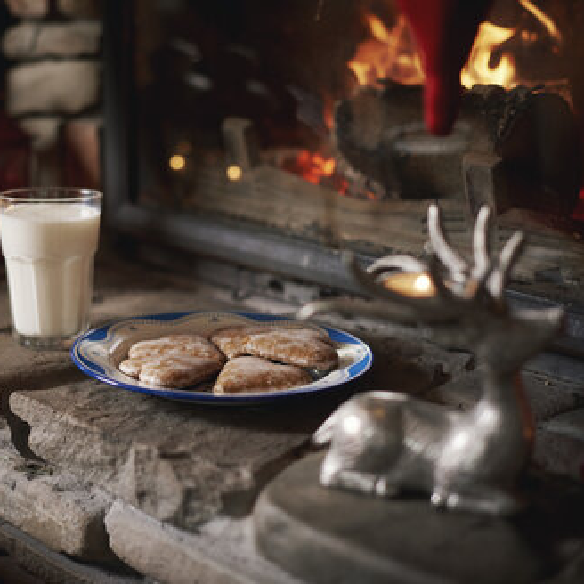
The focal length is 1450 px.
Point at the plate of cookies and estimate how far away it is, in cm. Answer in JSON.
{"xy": [221, 355], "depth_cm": 121.9}
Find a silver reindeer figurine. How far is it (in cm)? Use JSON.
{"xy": [433, 429], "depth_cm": 99.1}
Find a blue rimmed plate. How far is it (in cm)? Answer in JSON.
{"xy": [203, 323], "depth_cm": 129.4}
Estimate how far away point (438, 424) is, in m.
0.993
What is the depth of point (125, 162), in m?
1.621
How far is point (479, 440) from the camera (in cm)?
97.0
